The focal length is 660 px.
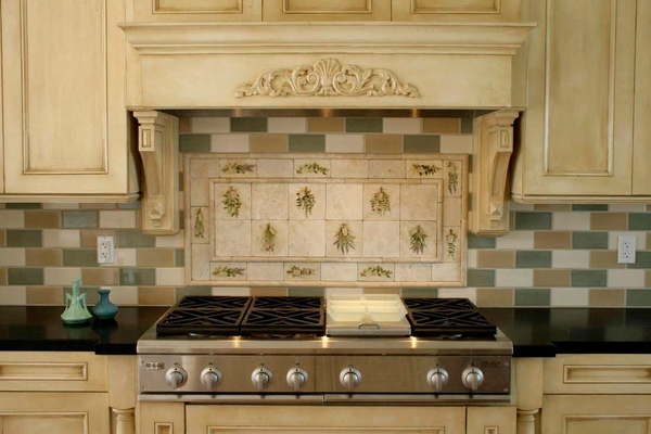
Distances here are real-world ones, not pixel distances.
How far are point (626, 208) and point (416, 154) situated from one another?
86 cm

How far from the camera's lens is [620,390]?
2.09 m

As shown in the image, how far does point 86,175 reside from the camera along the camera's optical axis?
226 cm

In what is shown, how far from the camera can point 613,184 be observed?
226 cm

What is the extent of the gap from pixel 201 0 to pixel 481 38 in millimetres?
917

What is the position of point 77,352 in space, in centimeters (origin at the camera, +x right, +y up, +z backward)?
(-78, -42, -208)

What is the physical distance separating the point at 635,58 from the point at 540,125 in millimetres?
387

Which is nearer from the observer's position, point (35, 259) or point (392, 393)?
point (392, 393)

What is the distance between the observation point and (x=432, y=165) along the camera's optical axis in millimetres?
2576

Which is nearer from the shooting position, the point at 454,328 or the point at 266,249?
the point at 454,328

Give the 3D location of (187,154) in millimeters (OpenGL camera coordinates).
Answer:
(-535, 241, -2564)

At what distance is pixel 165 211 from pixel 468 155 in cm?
117

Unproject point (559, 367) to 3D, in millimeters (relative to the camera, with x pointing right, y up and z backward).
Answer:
(733, -471, -2080)

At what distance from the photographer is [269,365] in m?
2.03

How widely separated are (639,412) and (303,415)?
106 centimetres

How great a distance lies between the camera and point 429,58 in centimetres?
208

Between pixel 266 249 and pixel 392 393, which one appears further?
pixel 266 249

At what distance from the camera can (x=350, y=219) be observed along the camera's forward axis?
2.59 m

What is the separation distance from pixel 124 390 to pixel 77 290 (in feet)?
1.55

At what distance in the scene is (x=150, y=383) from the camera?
2.03 metres

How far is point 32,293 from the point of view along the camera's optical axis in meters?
2.62
